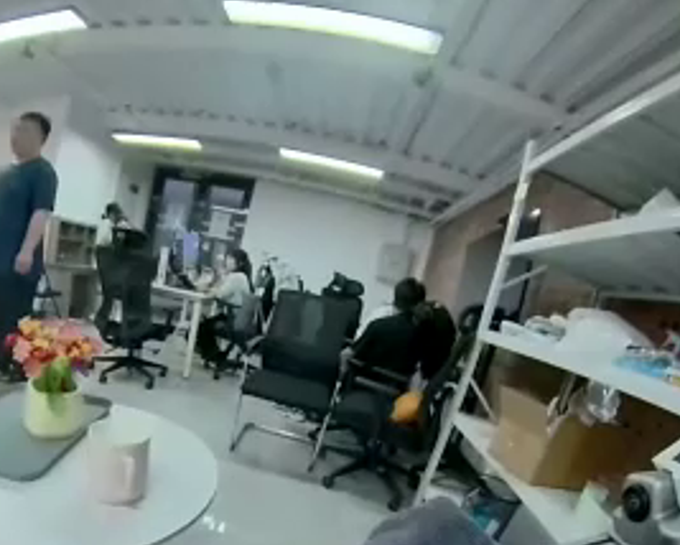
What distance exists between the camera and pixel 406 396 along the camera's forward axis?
76.82 inches

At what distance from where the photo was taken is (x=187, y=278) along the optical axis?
315.4 cm

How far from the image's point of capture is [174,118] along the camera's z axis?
4.787 meters

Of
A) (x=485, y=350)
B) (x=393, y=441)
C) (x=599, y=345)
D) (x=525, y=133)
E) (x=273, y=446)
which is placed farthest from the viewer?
(x=525, y=133)

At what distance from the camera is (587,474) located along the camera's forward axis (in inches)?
41.41

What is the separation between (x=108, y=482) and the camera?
365 millimetres

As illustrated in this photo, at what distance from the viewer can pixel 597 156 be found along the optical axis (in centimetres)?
149.4

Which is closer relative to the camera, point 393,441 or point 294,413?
point 393,441

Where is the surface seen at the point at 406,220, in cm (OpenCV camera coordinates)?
(85.5, -69.1, 528.0)

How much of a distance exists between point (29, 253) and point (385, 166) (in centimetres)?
389.4

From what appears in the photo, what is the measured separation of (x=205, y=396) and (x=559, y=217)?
112.12 inches

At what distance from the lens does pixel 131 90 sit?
404.8cm

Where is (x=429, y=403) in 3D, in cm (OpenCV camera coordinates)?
(46.3, 63.4, 186.1)

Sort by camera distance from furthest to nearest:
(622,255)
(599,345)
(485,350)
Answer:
(485,350), (622,255), (599,345)

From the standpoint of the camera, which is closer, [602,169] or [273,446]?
[602,169]

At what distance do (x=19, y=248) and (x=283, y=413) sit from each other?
82.29 inches

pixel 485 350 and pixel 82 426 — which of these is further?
pixel 485 350

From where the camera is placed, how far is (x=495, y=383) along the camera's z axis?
2.538m

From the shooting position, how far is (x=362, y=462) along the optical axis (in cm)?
196.6

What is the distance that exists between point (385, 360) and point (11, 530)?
2267 mm

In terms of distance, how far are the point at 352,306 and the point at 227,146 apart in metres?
3.589

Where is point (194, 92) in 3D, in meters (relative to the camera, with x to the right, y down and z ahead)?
(-1.458, -1.998, 4.088)

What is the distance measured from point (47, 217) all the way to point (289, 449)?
199.6 cm
